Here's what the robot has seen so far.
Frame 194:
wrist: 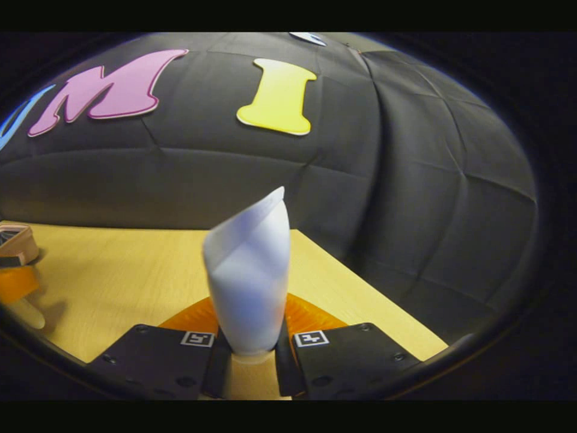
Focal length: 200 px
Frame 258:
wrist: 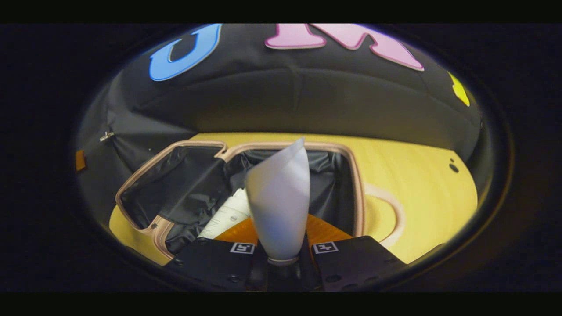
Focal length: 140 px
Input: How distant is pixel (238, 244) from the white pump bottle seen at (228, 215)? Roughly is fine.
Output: 12 cm
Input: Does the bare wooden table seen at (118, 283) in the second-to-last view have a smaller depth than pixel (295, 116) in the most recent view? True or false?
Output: True
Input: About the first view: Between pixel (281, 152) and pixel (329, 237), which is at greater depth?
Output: Pixel (329, 237)
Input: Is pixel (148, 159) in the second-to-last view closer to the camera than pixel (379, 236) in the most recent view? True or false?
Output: False
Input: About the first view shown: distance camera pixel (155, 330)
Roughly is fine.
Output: 6 cm
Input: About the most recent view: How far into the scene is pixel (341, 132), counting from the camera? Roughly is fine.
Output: 36 cm
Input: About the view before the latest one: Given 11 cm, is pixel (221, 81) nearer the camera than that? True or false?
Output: False
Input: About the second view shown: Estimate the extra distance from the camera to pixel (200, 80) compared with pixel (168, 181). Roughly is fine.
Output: 6 cm
